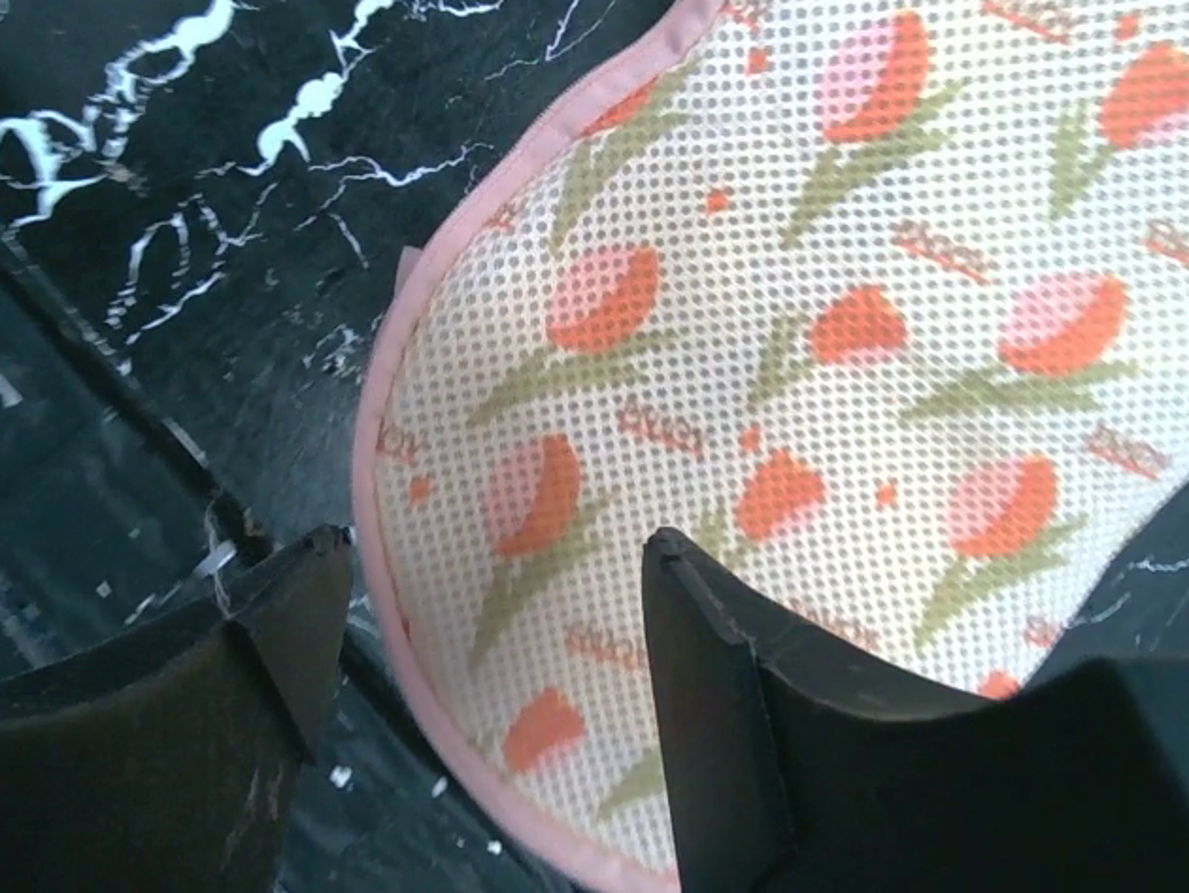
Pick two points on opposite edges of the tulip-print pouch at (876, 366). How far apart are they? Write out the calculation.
Real size ≈ 17.1 cm
Edges: (585, 78), (1094, 583)
Size in the image = √((1094 − 585)² + (583 − 78)²) = 717 px
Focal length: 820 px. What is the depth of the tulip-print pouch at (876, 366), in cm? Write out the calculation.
Distance = focal length × real size / size in the image = 820 × 17.1 / 717 = 19.6 cm
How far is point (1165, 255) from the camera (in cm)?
17.9
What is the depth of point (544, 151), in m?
0.182
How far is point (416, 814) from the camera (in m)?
0.250
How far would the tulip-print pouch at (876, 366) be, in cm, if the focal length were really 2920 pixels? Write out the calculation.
Distance = focal length × real size / size in the image = 2920 × 17.1 / 717 = 69.6 cm
